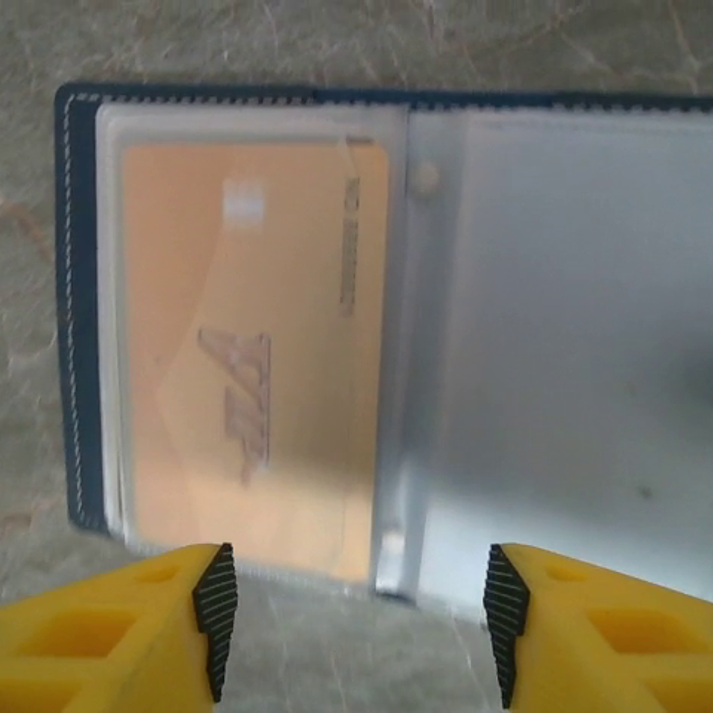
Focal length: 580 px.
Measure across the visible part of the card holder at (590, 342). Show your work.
Real span ≈ 9.9 cm
Edges: (441, 92), (441, 608)
Span in the image = 608 - 92 = 516 px
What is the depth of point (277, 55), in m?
0.114
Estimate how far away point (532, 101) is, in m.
0.102
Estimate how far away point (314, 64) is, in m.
0.113
